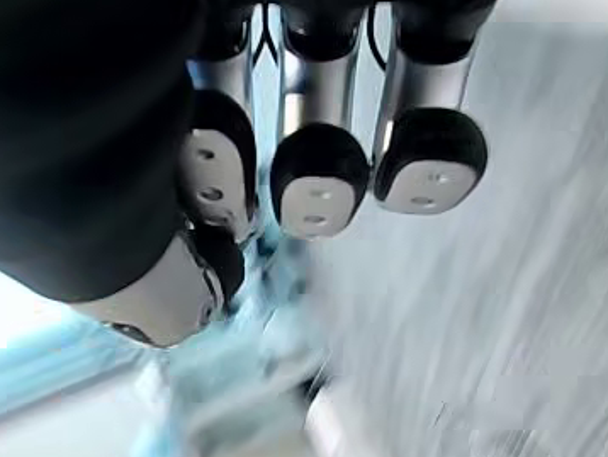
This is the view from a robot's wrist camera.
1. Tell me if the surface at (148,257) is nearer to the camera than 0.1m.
Yes
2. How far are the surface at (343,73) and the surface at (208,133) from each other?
That's roughly 0.045m.
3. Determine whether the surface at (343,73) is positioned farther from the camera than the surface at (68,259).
Yes
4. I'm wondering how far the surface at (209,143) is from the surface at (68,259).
About 0.037m.
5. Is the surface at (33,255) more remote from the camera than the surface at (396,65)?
No
